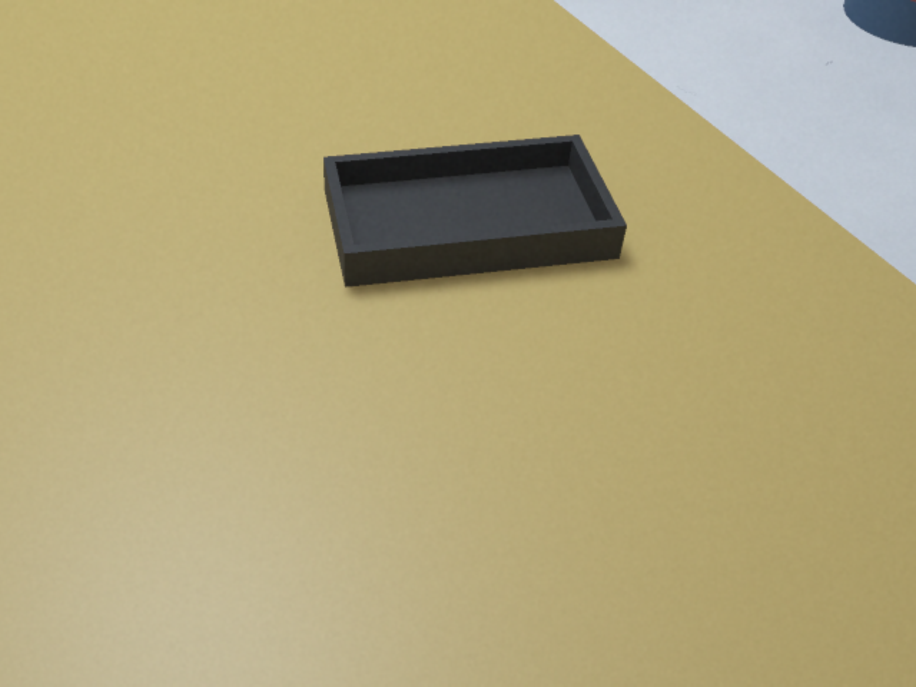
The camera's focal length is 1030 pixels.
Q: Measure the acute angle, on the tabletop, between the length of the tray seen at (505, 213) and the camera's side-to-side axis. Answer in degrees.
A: 13 degrees
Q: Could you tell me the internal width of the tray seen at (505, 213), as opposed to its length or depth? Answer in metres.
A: 0.034 m
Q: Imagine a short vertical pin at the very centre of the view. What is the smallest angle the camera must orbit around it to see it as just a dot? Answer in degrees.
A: 45 degrees
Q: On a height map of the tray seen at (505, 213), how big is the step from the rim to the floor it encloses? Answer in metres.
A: 0.008 m
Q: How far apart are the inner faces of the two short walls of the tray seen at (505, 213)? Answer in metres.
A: 0.064 m
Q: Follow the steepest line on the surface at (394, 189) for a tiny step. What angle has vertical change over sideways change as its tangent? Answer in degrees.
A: 1 degree
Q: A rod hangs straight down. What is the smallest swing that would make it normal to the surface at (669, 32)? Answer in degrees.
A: 0 degrees
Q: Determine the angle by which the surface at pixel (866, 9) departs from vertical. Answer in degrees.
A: 0 degrees
